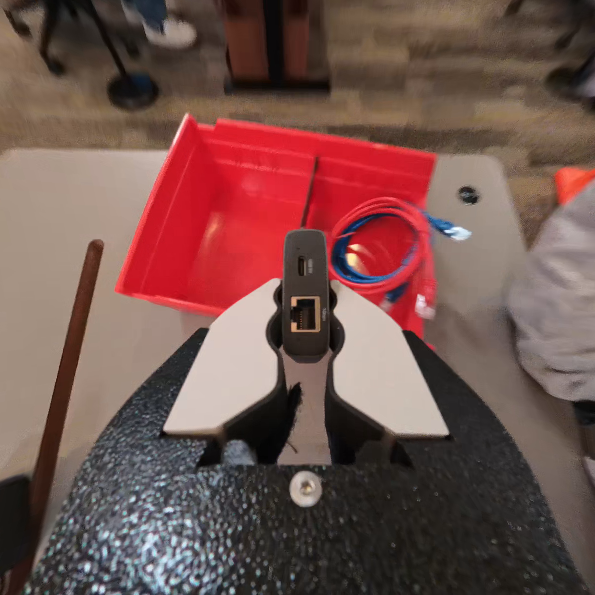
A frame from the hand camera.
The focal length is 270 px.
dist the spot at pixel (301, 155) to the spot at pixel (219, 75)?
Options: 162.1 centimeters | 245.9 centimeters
162.1 centimeters
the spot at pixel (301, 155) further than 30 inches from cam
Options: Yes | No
No
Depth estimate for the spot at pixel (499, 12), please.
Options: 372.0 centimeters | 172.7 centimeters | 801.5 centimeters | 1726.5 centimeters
172.7 centimeters
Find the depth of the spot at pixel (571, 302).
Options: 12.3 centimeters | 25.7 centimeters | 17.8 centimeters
25.7 centimeters
